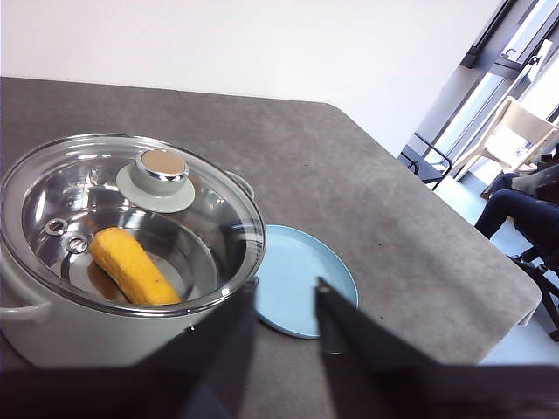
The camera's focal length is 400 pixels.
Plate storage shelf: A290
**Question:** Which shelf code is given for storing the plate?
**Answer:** Shelf A290

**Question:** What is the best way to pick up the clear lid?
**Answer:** Grip the knob on top and lift it slowly, keeping it level.

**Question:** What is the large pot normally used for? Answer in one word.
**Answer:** Cooking

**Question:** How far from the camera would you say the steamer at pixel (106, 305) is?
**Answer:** roughly 29.2 centimetres

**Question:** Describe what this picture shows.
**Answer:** A pot with a clear lid and a yellow, corn-like item sits on a dark table beside a light blue plate.

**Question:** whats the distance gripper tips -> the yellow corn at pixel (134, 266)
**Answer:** roughly 29.9 centimetres

